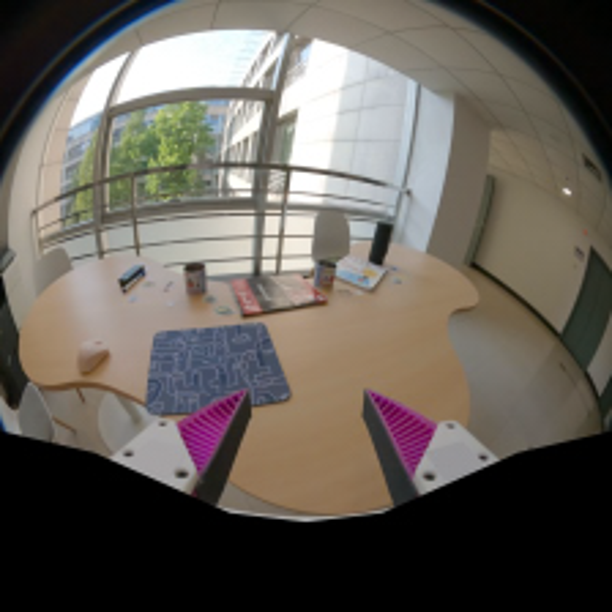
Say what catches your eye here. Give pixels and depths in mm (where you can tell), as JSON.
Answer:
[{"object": "dark box", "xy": [129, 277], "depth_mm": 676}, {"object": "chair", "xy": [39, 416]}, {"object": "cup", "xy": [195, 277], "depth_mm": 665}, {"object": "flat book", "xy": [260, 293], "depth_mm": 751}, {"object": "grey-blue patterned mouse mat", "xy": [219, 364], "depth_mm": 487}, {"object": "wooden table", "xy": [383, 342], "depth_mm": 635}]

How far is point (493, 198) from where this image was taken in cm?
351.6

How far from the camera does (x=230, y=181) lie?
1.74m

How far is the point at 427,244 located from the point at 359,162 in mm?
1175

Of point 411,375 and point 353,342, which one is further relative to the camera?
point 353,342

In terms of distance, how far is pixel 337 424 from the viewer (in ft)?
1.34

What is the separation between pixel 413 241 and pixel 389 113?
66.02 inches

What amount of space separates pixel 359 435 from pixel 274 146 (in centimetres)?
210.8

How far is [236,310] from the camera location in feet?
2.19

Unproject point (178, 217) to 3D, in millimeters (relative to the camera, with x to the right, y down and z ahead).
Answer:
(-1034, -713, 1646)

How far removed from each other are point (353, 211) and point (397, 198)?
569mm

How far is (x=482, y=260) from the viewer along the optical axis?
4.12 m

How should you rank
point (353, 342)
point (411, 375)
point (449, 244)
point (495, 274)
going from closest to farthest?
point (411, 375), point (353, 342), point (449, 244), point (495, 274)

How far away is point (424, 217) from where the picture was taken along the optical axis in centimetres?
220.4

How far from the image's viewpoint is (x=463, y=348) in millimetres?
1909

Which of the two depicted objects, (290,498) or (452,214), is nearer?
(290,498)

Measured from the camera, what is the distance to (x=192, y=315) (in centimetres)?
61.2

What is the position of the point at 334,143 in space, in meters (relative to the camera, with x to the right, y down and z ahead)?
(0.294, -1.685, 2.064)
